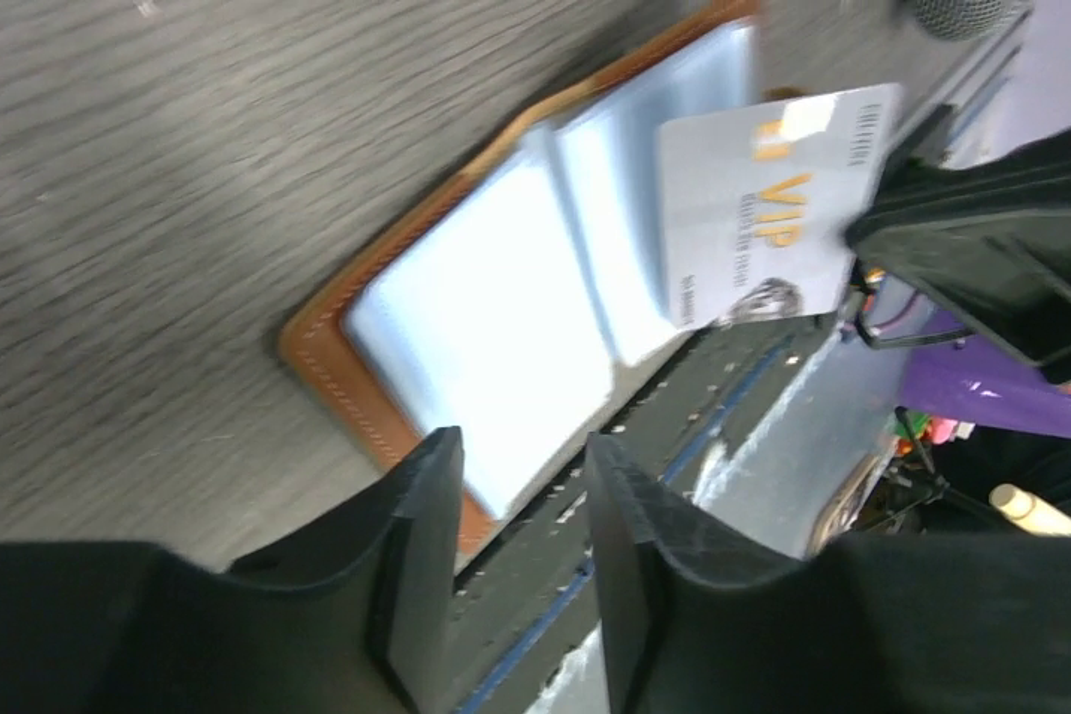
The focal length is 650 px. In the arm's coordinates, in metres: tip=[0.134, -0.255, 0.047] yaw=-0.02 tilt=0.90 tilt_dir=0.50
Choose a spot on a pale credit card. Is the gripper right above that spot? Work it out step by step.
Pale credit card: at (768, 165)
Going straight down, the gripper lands at: (447, 402)
Offset right in the picture ≈ 0.070 m
Offset up in the picture ≈ 0.055 m
Picture right, in the arm's axes = (cos(yaw), sin(yaw)) = (cos(-0.02), sin(-0.02)) = (1.000, -0.020)
Picture up, in the arm's axes = (-sin(yaw), cos(yaw)) = (0.020, 1.000)
Move = offset right × picture right + offset up × picture up = 0.070 × (1.000, -0.020) + 0.055 × (0.020, 1.000) = (0.071, 0.054) m
New position = tip + move = (0.134, -0.255) + (0.071, 0.054) = (0.205, -0.201) m
Distance to move = √(0.071² + 0.054²) = 0.089 m
Lined up (within 0.02 m)? 0.089 ≥ 0.02, so no
